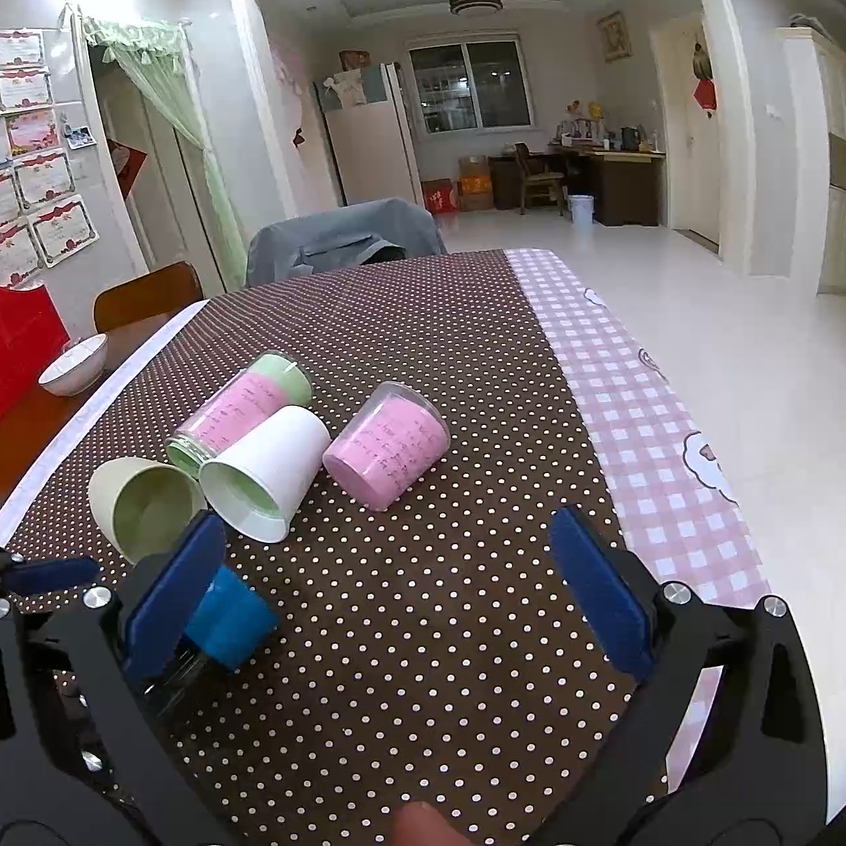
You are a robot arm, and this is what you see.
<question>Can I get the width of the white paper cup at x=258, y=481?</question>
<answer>6.1 cm</answer>
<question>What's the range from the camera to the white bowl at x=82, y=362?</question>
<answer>56.4 cm</answer>
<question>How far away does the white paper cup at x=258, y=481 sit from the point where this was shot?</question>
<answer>23.2 cm</answer>
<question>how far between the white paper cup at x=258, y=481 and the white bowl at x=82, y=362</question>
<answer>57.3 cm</answer>
